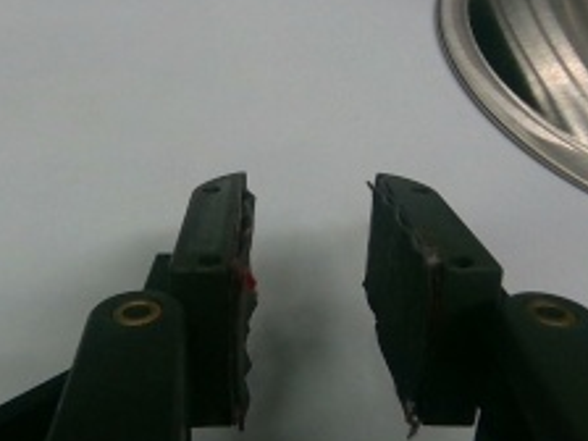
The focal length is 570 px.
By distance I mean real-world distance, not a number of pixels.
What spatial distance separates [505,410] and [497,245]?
75mm

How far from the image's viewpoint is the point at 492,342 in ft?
0.240

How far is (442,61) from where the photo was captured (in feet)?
0.577

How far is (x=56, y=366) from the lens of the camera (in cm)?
11.3

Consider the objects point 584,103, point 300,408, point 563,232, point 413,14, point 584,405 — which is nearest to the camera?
point 584,405

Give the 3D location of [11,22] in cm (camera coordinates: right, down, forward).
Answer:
(-8.8, -6.2, 17.0)

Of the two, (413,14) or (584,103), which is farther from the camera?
(413,14)

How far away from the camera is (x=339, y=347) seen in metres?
0.121

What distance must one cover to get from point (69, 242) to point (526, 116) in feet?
0.408

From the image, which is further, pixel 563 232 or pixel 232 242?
pixel 563 232

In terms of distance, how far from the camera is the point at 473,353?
3.01 inches

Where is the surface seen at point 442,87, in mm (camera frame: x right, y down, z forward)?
(43, -39, 169)

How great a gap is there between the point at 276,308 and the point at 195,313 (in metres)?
0.058

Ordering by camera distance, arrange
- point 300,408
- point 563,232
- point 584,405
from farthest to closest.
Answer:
1. point 563,232
2. point 300,408
3. point 584,405

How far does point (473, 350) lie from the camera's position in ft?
0.251

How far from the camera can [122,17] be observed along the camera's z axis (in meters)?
0.176

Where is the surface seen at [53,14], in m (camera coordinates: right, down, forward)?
(-0.076, -0.065, 0.173)

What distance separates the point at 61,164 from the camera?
0.463ft

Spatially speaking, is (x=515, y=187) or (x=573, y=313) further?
(x=515, y=187)

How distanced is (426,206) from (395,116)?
76 millimetres

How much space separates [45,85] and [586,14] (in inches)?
6.67

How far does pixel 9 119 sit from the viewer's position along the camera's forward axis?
14.8 centimetres

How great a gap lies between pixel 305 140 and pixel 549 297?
0.297 feet
